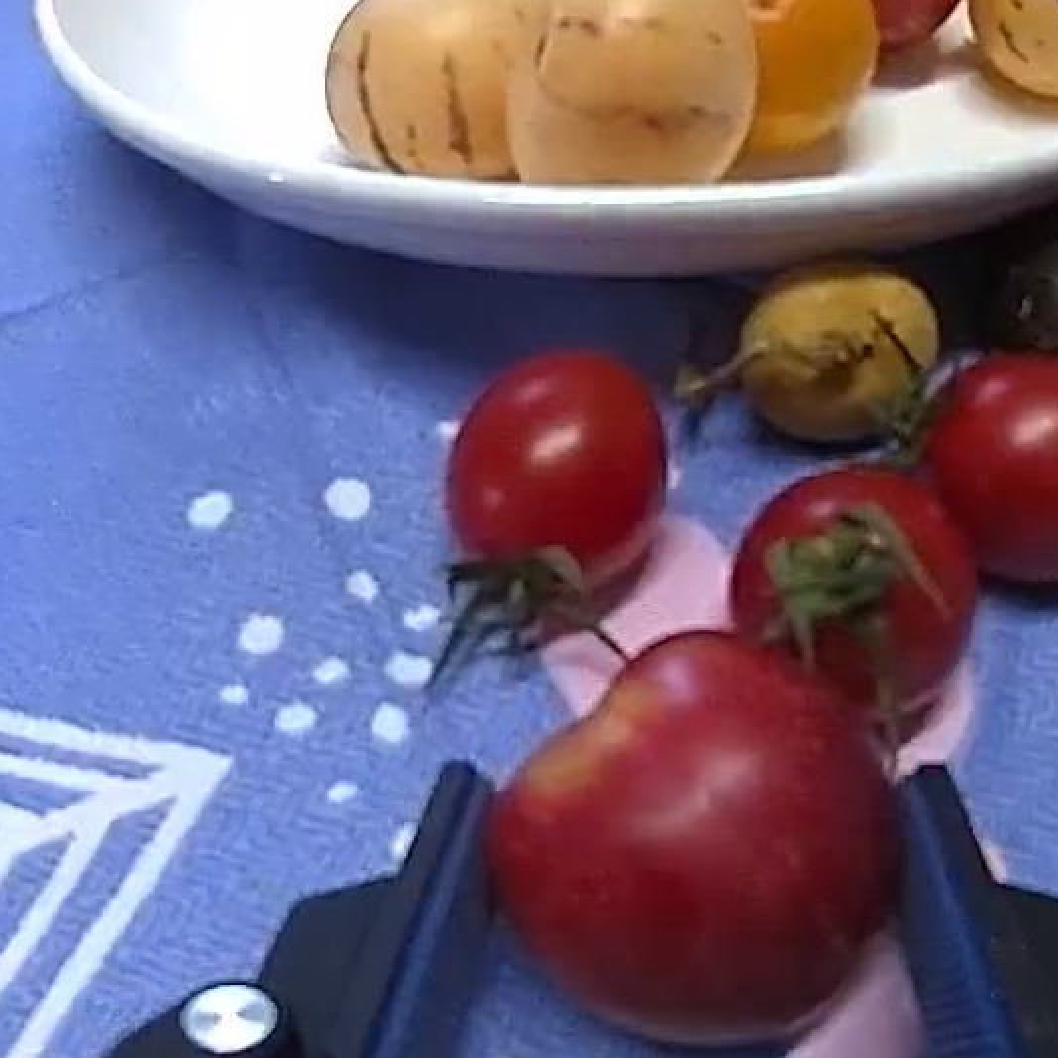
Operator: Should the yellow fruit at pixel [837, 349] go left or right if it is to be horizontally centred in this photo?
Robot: left
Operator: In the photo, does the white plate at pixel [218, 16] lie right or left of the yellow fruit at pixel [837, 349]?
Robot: left
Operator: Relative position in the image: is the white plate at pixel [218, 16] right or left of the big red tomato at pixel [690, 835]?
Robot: left
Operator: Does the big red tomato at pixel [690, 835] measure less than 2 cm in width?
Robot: no
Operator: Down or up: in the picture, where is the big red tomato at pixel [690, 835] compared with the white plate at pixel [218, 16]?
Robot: down
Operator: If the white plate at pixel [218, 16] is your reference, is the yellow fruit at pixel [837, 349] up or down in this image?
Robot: down
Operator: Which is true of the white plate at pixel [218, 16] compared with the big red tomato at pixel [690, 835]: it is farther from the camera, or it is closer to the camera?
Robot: farther
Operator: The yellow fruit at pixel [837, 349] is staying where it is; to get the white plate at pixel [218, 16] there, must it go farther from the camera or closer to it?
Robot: closer
